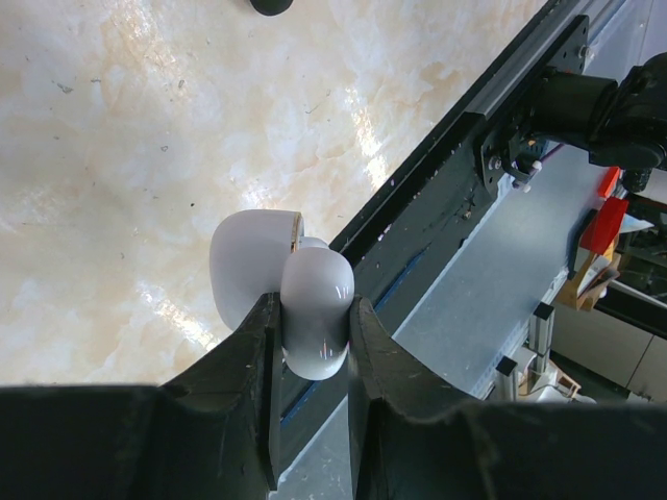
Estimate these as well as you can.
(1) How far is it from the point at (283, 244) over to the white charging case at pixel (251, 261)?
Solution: 12 millimeters
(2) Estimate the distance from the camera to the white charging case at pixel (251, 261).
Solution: 141 millimeters
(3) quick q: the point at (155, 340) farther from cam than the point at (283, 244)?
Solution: yes
